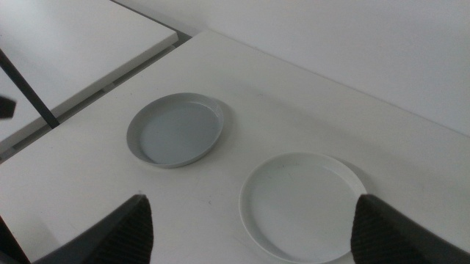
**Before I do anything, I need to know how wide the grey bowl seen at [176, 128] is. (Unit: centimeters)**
18.1cm

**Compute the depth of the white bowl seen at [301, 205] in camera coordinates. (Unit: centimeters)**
49.4cm

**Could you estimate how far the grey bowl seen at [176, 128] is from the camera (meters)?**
0.628m

